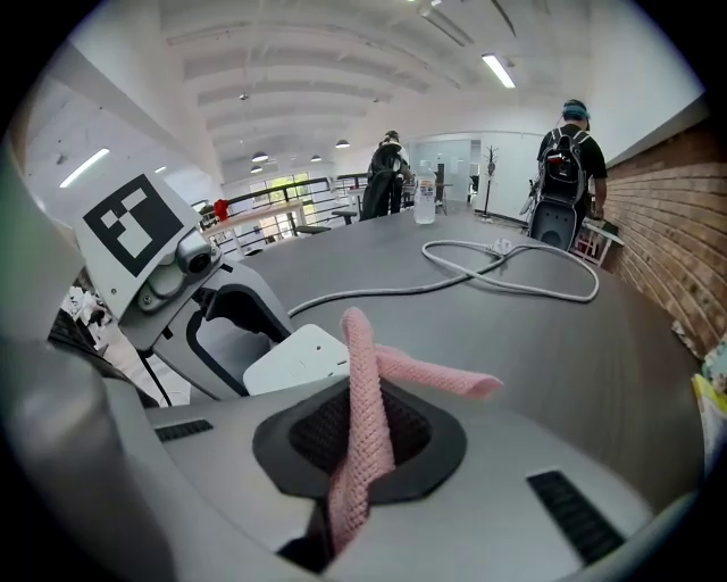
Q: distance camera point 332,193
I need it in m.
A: 2.726
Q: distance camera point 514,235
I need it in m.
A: 0.417
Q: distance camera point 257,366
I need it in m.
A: 0.127
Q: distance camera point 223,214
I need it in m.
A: 1.960
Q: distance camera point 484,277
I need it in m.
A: 0.237
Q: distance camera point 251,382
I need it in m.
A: 0.114
